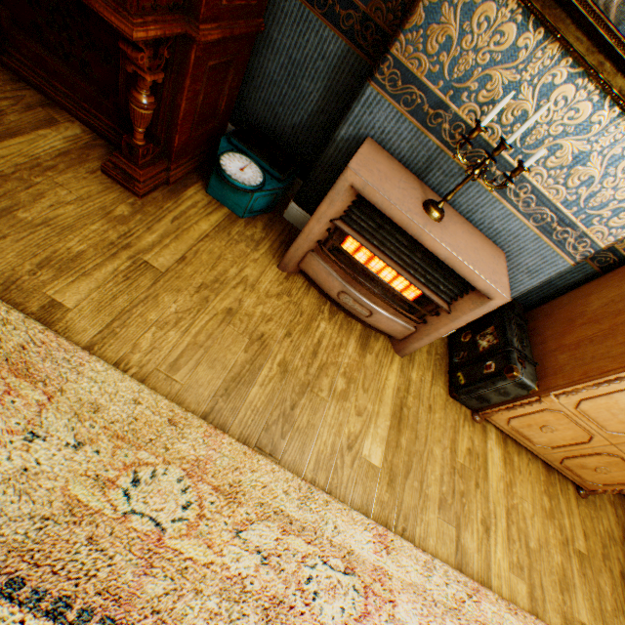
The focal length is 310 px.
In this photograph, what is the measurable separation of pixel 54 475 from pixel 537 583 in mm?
2849

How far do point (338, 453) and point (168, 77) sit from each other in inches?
88.8

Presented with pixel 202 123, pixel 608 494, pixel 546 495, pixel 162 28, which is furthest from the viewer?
pixel 608 494

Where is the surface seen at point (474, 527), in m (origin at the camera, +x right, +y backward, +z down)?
(1.04, -2.02, 1.39)

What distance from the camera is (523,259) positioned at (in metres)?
2.15

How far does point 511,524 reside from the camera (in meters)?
2.19

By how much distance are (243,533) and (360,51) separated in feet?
8.96

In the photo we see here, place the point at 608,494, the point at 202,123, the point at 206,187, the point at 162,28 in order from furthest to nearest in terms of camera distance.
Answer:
the point at 608,494
the point at 206,187
the point at 202,123
the point at 162,28

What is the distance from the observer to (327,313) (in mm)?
2293

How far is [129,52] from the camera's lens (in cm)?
139

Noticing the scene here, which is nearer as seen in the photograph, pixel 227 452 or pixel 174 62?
pixel 227 452

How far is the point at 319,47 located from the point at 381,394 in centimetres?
232

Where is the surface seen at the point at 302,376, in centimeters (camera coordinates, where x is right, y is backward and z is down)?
(-6, -193, 39)

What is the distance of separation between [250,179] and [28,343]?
1.53 m

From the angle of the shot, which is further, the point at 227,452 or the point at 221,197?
the point at 221,197

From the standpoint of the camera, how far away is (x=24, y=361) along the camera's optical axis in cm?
126

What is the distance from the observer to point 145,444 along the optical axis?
1.34 m

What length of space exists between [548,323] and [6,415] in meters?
3.26

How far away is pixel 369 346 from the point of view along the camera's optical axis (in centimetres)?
235

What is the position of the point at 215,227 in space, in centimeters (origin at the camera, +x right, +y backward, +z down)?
(-67, -216, -59)

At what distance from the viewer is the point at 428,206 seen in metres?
1.80

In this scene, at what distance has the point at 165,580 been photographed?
3.78 ft

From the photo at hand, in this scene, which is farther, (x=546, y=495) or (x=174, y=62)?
(x=546, y=495)
